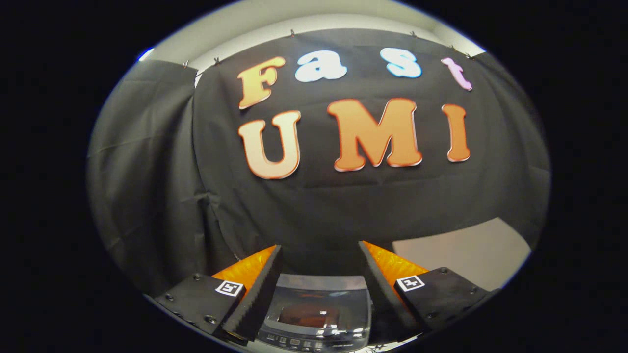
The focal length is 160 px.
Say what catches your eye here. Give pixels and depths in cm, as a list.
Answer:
- black cloth wall [343,206]: 63.0 cm

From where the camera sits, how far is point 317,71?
0.538 m

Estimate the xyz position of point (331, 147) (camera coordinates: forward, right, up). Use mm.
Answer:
(591, 51, 137)

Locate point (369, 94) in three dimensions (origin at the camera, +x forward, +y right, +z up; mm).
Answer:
(524, 204, 389)

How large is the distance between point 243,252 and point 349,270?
589mm

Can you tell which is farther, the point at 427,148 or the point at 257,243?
the point at 257,243

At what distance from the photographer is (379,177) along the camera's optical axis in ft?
1.913

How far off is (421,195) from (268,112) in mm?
780

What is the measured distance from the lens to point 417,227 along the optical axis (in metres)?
0.588

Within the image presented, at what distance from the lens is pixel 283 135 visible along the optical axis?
2.010 ft

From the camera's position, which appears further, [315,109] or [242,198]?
[242,198]

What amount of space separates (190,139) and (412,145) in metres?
1.044

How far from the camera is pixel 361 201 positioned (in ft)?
2.012

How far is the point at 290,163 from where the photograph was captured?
0.629 metres

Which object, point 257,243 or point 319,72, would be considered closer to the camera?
point 319,72

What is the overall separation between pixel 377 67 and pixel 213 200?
106.6 cm

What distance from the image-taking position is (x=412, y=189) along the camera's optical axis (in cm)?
56.7

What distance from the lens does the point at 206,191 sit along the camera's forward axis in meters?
0.651
